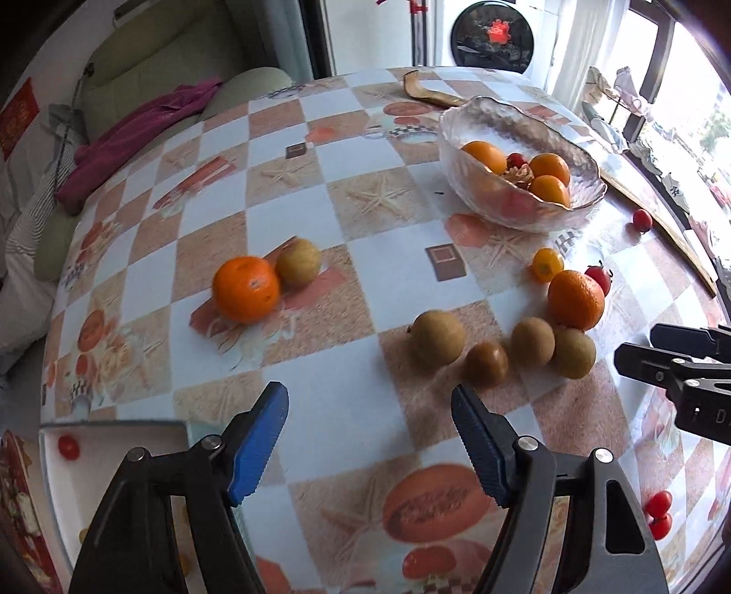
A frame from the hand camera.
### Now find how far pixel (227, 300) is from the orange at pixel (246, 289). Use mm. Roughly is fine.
12 millimeters

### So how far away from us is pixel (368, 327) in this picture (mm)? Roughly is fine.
149 millimeters

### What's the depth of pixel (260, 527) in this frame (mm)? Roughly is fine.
106 millimeters

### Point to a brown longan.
(297, 262)

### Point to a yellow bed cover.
not in frame

